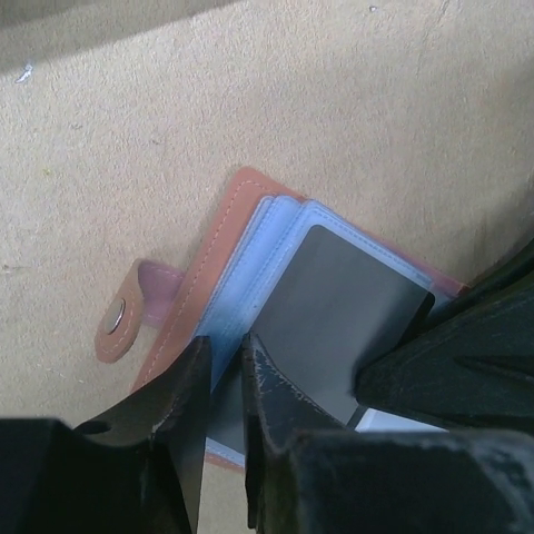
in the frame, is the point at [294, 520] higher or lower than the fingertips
The point at [294, 520] is lower in the frame.

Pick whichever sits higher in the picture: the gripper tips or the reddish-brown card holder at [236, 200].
The reddish-brown card holder at [236, 200] is higher in the picture.

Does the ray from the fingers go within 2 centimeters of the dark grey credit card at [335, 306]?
No.

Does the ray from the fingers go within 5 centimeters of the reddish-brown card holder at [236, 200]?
Yes.

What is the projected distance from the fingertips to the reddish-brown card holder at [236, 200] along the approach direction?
Around 1.5 inches forward.

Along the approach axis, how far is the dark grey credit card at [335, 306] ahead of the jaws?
0.6 inches along the approach axis.

